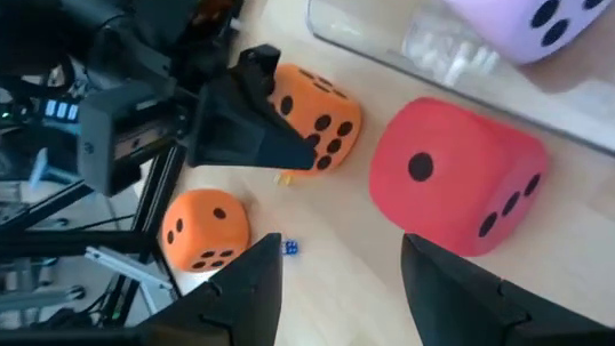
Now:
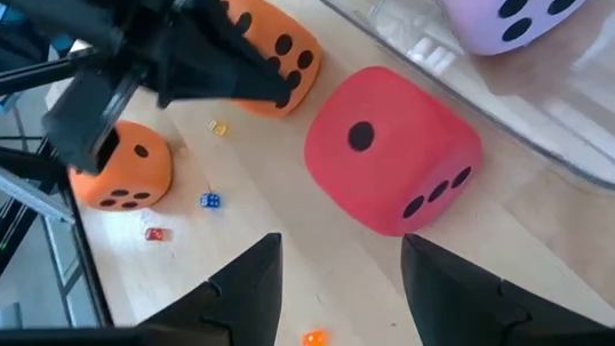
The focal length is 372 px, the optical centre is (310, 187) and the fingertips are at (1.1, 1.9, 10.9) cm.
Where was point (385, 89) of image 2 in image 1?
[434, 117]
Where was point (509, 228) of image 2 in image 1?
[599, 227]
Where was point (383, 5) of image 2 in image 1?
[414, 36]
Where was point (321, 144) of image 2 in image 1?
[384, 181]
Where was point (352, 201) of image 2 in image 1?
[425, 229]
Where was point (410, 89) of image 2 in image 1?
[459, 113]
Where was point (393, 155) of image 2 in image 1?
[456, 178]
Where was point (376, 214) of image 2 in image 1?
[451, 237]
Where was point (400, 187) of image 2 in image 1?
[470, 208]
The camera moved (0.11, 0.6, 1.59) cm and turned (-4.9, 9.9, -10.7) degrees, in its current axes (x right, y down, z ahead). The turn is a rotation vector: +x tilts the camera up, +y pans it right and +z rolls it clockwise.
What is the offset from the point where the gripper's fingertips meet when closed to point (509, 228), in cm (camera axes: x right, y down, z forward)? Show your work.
Same point in image 1: (599, 227)
Lens distortion: small
Corrected for the turn = (599, 227) rotated by (4.9, -9.9, 10.7) degrees = (498, 234)
Disparity in x = 498 - 509 = -11 px
Pixels from centre = 498 - 310 = 188 px
Depth = (focal length × move right - pixels from centre × move ahead) / disparity = (372 × 0.11 - 188 × 1.59) / (-11) = (40.92 - 298.92) / (-11) = -258 / (-11) = 23.5 cm
Right of the camera = (x - centre x) × depth / focal length = (509 - 310) × 23.5 / 372 = 12.6 cm
Down from the camera = (y - centre y) × depth / focal length = (228 - 187) × 23.5 / 372 = 2.6 cm
Offset = (right, down, depth) - fingertips = (12.6, 2.6, 23.5) - (1.1, 1.9, 10.9) = (11.5, 0.7, 12.6) cm
Would the fingertips close on that exact spot? no
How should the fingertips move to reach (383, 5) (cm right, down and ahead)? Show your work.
Same point in image 1: (414, 36)
Lens distortion: small
Corrected for the turn = (414, 36) rotated by (4.9, -9.9, 10.7) degrees = (379, 21)
Disparity in y = 21 - 5 = 16 px
Pixels from centre = 21 - 187 = -166 px
Depth = (focal length × move down - pixels from centre × move ahead) / disparity = (372 × 0.6 - (-166) × 1.59) / 16 = (223.2 - (-263.94)) / 16 = 487.14 / 16 = 30.4 cm
Right of the camera = (x - centre x) × depth / focal length = (383 - 310) × 30.4 / 372 = 6.0 cm
Down from the camera = (y - centre y) × depth / focal length = (5 - 187) × 30.4 / 372 = -14.9 cm
Offset = (right, down, depth) - fingertips = (6.0, -14.9, 30.4) - (1.1, 1.9, 10.9) = (4.9, -16.8, 19.5) cm
Would the fingertips close on that exact spot? no
